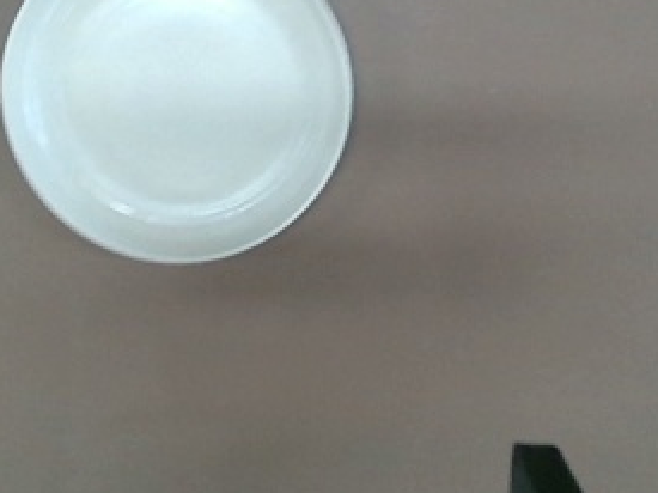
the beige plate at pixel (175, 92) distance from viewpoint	21 inches
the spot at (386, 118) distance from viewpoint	22 inches
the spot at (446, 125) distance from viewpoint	22 inches
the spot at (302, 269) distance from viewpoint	23 inches
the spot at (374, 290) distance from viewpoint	23 inches
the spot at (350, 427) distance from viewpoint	24 inches
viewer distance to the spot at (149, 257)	22 inches
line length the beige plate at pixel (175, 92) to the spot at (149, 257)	4 inches
